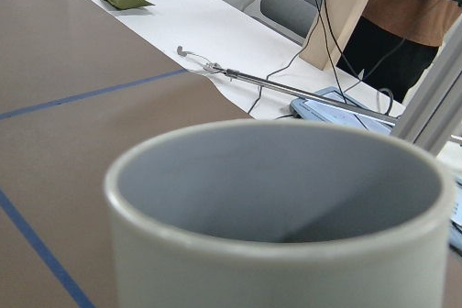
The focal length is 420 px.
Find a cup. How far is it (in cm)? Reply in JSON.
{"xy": [244, 217], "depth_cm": 13.2}
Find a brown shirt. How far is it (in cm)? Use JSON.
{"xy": [411, 13], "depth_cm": 147.1}
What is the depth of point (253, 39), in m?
1.330
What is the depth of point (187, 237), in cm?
8.2
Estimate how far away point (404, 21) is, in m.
1.485
